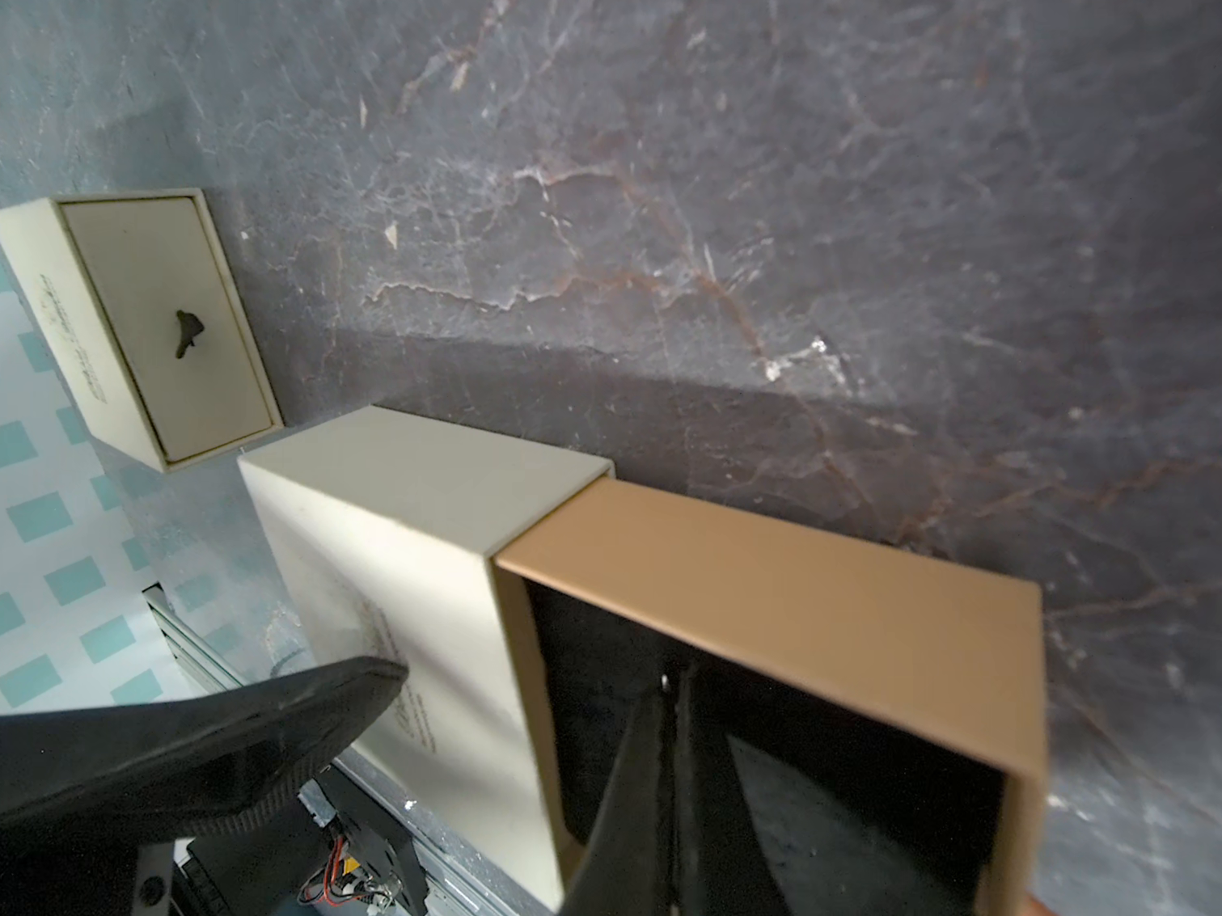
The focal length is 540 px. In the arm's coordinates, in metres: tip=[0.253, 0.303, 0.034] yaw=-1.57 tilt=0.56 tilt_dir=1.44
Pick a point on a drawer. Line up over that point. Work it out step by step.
Drawer: at (122, 272)
Where the gripper would land: (734, 638)
Error right in the picture ~ -0.186 m
Error up in the picture ~ 0.059 m
Picture right, in the arm's axes = (cos(yaw), sin(yaw)) = (cos(-1.57), sin(-1.57)) = (0.001, -1.000)
Picture up, in the arm's axes = (-sin(yaw), cos(yaw)) = (1.000, 0.001)
Move = error right * picture right + error up * picture up = -0.186 * (0.001, -1.000) + 0.059 * (1.000, 0.001) = (0.059, 0.186) m
Goal = tip + move = (0.253, 0.303) + (0.059, 0.186) = (0.312, 0.489) m
Distance to move = sqrt(0.059**2 + 0.186**2) = 0.195 m
Lined up already (within 0.02 m)? 0.195 >= 0.02, so no
